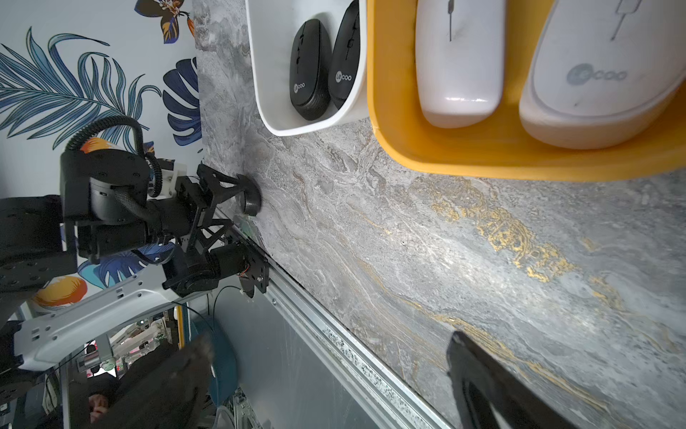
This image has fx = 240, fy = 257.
Operator: Let me check the distance from the point at [335, 367] to the point at [598, 314]. I need it in centimetres.
Robot: 31.2 centimetres.
Operator: The point at [598, 314] is how far from the camera (centimetres)?
Robot: 15.3 centimetres.
Operator: what is distance of the point at [529, 144] to the camera
I need it in centimetres.
Robot: 15.7 centimetres.
Operator: Depth of the point at [194, 400] from the viewer (centimetres)?
Robot: 8.3 centimetres.
Operator: Find the distance between the point at [335, 367] and the camera. I need it in centimetres.
Robot: 36.3 centimetres.
Operator: Please identify which of the point at [190, 125] and the point at [405, 388] is nearest the camera.
Robot: The point at [405, 388].
Operator: Can you tell how far the point at [562, 341] is from the camera (centimetres)?
Robot: 16.7 centimetres.
